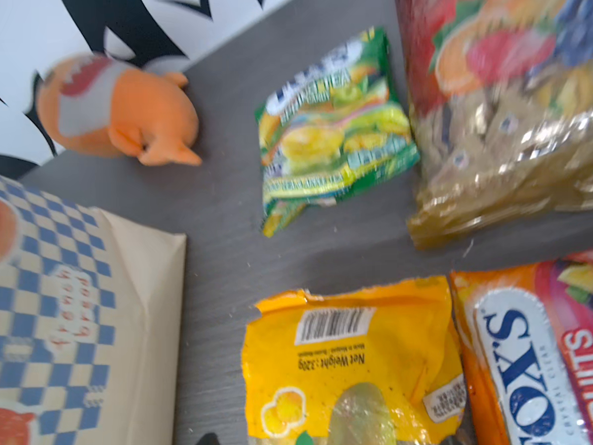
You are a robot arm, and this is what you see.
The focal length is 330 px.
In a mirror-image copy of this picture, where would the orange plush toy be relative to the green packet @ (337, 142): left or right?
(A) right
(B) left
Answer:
A
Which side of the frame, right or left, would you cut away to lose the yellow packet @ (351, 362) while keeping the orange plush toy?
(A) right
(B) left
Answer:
A
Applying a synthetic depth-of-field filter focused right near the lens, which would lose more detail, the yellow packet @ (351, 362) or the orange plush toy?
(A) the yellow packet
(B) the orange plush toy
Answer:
B
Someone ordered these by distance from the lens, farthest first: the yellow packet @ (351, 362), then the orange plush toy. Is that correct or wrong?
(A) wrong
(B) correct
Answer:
A
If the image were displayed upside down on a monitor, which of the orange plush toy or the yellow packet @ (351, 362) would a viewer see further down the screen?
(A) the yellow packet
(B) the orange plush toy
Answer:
B
